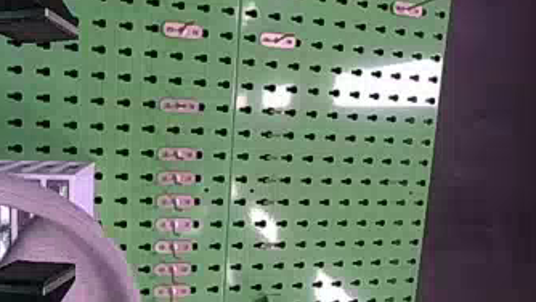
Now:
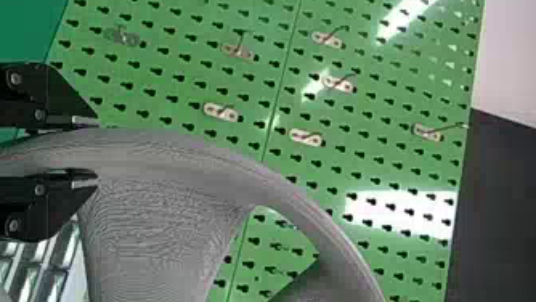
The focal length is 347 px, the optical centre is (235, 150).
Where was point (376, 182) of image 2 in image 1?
[357, 73]
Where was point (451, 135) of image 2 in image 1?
[434, 7]
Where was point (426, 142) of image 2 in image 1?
[407, 20]
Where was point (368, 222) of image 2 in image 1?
[353, 116]
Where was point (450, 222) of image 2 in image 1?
[434, 100]
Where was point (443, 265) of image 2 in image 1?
[429, 143]
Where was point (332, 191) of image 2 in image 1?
[314, 92]
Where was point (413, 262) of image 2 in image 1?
[400, 146]
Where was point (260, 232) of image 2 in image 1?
[248, 147]
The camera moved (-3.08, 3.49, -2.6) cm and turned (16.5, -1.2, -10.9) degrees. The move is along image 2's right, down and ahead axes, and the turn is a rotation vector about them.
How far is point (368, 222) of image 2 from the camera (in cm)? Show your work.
In image 1: (353, 116)
Lens distortion: small
Corrected for the turn = (353, 116) rotated by (-16.5, 1.2, 10.9) degrees = (359, 241)
Parallax in y = 241 − 222 = 19 px
Pixels from centre = 241 − 150 = 91 px
Depth = (focal length × move down − pixels from centre × move ahead) ÷ parallax = (347 × 3.49 − 91 × (-2.6)) ÷ 19 = (1211.03 − (-236.6)) ÷ 19 = 1447.63 ÷ 19 = 76.2 cm
